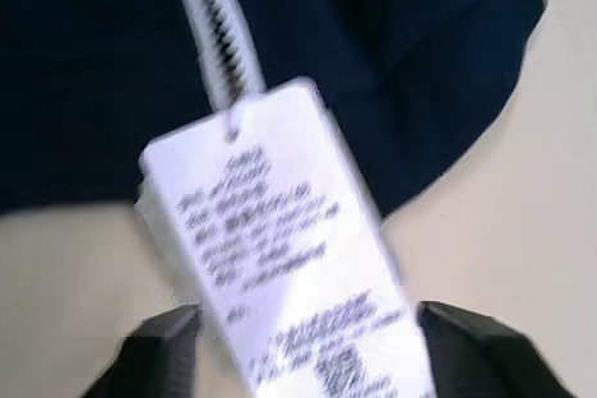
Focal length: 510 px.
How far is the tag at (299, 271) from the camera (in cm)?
12.9
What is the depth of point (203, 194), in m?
0.120
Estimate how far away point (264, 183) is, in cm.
12.2
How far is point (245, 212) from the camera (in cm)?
12.2
